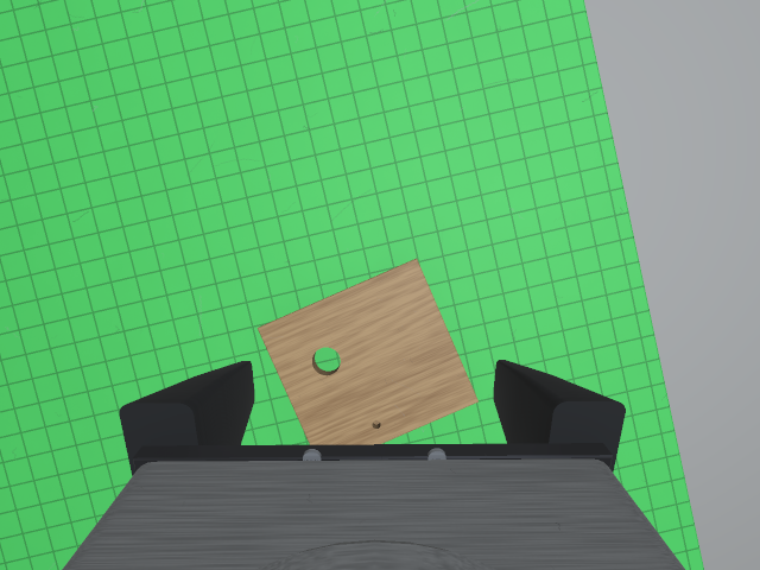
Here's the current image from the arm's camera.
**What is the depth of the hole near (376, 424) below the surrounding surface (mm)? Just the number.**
7

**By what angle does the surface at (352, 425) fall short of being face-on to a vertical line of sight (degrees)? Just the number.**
0

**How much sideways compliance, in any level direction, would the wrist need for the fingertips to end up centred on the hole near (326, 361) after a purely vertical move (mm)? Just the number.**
31

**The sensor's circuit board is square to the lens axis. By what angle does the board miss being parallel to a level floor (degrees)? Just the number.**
2

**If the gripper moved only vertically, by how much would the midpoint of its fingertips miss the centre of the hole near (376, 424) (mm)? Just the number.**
49

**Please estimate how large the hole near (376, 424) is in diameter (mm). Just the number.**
5

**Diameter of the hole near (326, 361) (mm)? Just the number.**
17

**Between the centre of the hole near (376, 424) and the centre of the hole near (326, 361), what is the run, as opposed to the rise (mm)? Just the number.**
49

